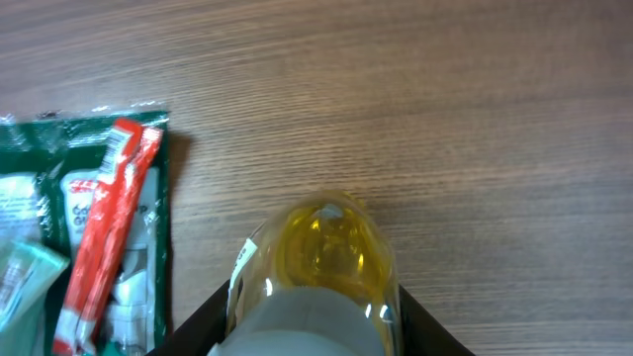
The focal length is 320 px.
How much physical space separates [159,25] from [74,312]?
0.196 m

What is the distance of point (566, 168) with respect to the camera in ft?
0.648

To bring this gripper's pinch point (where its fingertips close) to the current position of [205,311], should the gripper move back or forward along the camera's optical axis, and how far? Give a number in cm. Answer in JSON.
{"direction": "back", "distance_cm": 2.4}

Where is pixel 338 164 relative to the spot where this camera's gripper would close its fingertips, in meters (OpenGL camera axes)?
(0.017, 0.043, -0.114)

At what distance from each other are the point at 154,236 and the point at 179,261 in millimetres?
23

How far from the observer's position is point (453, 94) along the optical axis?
20.5 centimetres

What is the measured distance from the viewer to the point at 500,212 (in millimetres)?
200

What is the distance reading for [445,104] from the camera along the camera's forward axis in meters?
0.205

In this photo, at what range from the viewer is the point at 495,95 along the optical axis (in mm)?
203

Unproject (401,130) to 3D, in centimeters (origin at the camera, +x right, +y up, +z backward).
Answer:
(5.7, 3.0, -20.6)

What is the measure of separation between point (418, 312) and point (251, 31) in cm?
20.6

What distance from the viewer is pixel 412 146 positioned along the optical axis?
0.673 ft

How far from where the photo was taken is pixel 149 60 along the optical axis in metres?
0.222

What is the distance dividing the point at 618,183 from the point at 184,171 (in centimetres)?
27.6

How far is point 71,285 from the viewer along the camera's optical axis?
0.644 feet

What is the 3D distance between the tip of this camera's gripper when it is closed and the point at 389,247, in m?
0.119

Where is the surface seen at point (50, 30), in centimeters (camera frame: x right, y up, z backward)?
(-18.9, 10.6, -22.9)

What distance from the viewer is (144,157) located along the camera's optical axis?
197mm

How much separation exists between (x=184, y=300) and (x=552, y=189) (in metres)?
0.247

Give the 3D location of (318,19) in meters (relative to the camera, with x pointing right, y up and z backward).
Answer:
(0.004, 0.106, -0.214)

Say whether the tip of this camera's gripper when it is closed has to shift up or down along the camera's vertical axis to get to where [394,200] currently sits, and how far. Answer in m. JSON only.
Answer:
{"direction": "up", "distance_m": 0.020}
